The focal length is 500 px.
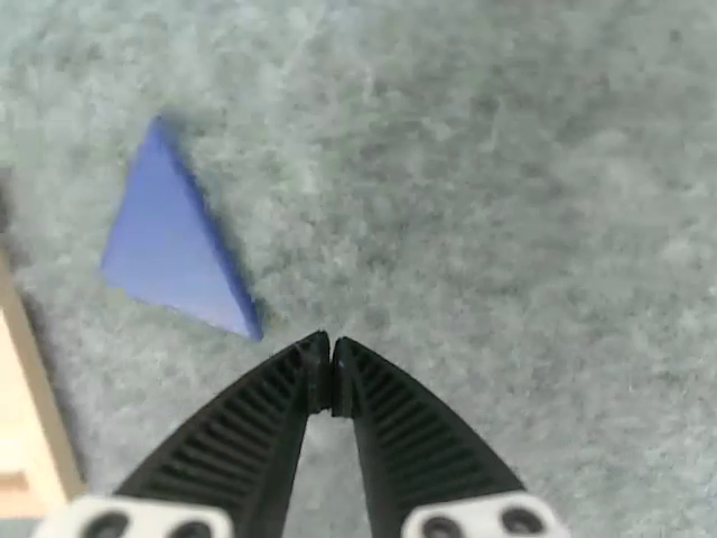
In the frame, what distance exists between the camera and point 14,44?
0.432ft

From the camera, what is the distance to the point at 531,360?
15.8 cm

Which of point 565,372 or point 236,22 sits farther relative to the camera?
point 565,372

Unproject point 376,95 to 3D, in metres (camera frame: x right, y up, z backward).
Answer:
(0.002, 0.047, -0.136)

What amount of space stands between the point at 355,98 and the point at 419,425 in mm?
86

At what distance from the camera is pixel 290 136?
5.46 inches

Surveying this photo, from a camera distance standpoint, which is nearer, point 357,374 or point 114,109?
point 357,374

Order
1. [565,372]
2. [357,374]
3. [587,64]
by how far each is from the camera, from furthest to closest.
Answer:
[565,372] → [587,64] → [357,374]

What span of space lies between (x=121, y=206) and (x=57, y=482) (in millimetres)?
89

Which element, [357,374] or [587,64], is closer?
[357,374]

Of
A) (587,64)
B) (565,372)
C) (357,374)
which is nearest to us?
(357,374)

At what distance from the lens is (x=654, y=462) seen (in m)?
0.168

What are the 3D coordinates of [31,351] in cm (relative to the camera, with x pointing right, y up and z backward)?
(-10.1, -2.5, -15.2)

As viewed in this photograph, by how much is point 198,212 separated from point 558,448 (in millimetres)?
135

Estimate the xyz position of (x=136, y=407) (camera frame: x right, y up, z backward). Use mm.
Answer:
(-74, -43, -160)

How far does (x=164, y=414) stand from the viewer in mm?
161

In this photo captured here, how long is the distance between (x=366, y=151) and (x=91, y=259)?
0.086 metres

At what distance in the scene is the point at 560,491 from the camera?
17.1cm

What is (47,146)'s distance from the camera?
0.139 meters

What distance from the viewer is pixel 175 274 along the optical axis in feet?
0.486

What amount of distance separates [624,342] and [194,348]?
0.132 m

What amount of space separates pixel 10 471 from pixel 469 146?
176mm

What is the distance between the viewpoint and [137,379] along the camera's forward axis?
0.157 m
